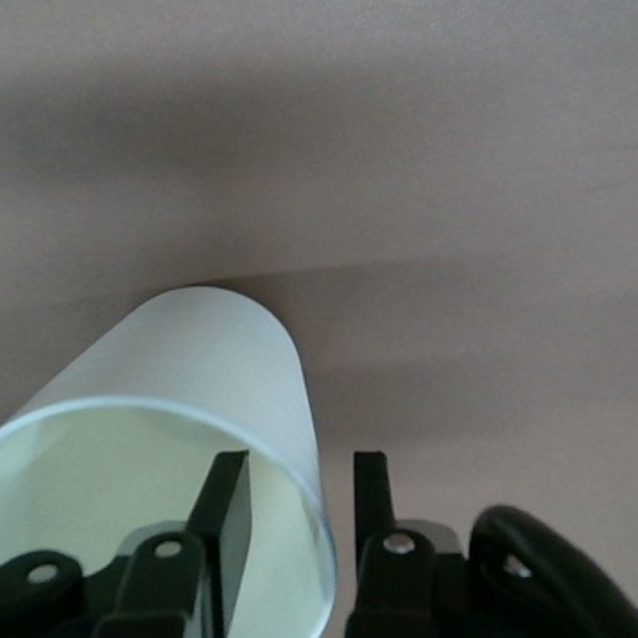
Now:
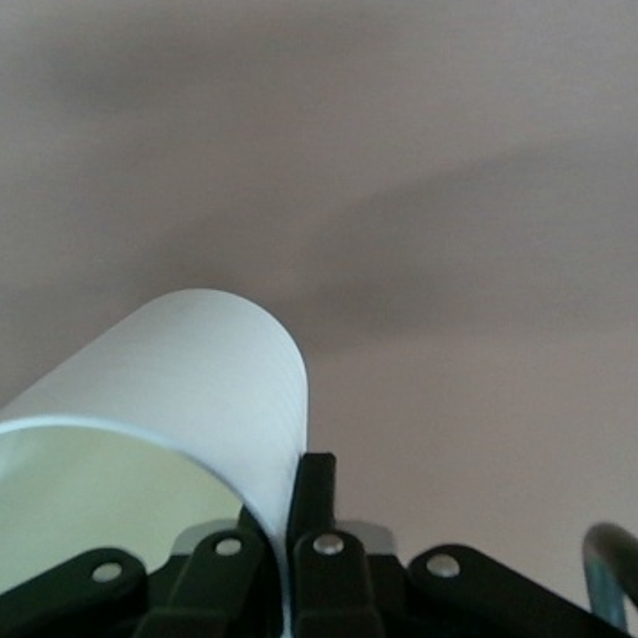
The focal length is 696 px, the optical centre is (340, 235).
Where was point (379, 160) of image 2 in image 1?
[98, 221]
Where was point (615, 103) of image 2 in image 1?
[391, 179]
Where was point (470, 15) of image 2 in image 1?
[212, 52]
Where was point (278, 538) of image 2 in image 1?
on the gripper
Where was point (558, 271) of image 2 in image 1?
[323, 380]
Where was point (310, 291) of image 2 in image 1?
[12, 377]
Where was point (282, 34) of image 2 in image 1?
out of view
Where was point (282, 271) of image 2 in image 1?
out of view
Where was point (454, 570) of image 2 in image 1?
on the gripper
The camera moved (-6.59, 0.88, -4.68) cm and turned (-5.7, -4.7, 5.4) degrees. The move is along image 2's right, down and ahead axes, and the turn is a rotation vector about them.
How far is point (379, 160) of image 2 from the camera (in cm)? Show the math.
Same point in image 1: (98, 221)
Lens distortion: small
Corrected for the turn = (98, 221) rotated by (5.7, 4.7, -5.4) degrees = (156, 172)
Parallax in x = 156 − 379 = -223 px
Pixels from centre = 156 − 340 = -184 px
Depth = (focal length × move right − pixels from centre × move ahead) / parallax = (696 × (-6.59) − (-184) × (-4.68)) / (-223) = (-4586.64 − 861.12) / (-223) = -5447.76 / (-223) = 24.4 cm
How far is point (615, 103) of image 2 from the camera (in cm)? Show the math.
Same point in image 1: (391, 179)
Lens distortion: small
Corrected for the turn = (391, 179) rotated by (5.7, 4.7, -5.4) degrees = (441, 100)
Parallax in x = 441 − 615 = -174 px
Pixels from centre = 441 − 340 = 101 px
Depth = (focal length × move right − pixels from centre × move ahead) / parallax = (696 × (-6.59) − 101 × (-4.68)) / (-174) = (-4586.64 − (-472.68)) / (-174) = -4113.96 / (-174) = 23.6 cm
